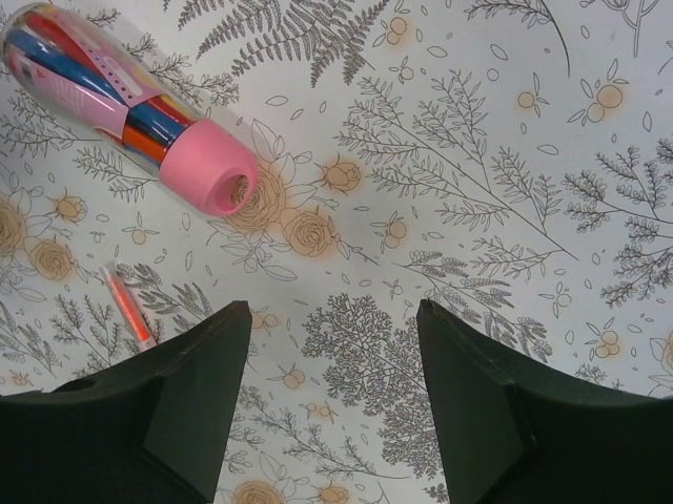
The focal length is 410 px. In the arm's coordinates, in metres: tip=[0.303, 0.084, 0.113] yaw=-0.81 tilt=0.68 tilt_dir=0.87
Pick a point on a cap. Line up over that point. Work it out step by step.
Cap: at (204, 165)
Going straight down, the gripper lands at: (350, 255)
Gap right in the picture ≈ -0.069 m
Gap up in the picture ≈ 0.052 m
Picture right, in the arm's axes = (cos(yaw), sin(yaw)) = (cos(-0.81), sin(-0.81)) = (0.689, -0.724)
Picture up, in the arm's axes = (-sin(yaw), cos(yaw)) = (0.724, 0.689)
Move = gap right × picture right + gap up × picture up = -0.069 × (0.689, -0.724) + 0.052 × (0.724, 0.689) = (-0.010, 0.086) m
Target = tip + move = (0.303, 0.084) + (-0.010, 0.086) = (0.293, 0.170) m
Length of the move = √((-0.010)² + 0.086²) = 0.087 m
Lined up already (within 0.02 m)? 0.087 ≥ 0.02, so no
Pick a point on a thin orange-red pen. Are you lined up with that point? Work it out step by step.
Thin orange-red pen: at (124, 301)
Going straight down, the gripper lands at: (350, 255)
Gap right in the picture ≈ -0.144 m
Gap up in the picture ≈ -0.032 m
Picture right, in the arm's axes = (cos(yaw), sin(yaw)) = (cos(-0.81), sin(-0.81)) = (0.689, -0.724)
Picture up, in the arm's axes = (-sin(yaw), cos(yaw)) = (0.724, 0.689)
Move = gap right × picture right + gap up × picture up = -0.144 × (0.689, -0.724) + (-0.032) × (0.724, 0.689) = (-0.122, 0.082) m
Target = tip + move = (0.303, 0.084) + (-0.122, 0.082) = (0.181, 0.166) m
Length of the move = √((-0.122)² + 0.082²) = 0.147 m
Lined up (within 0.02 m)? 0.147 ≥ 0.02, so no
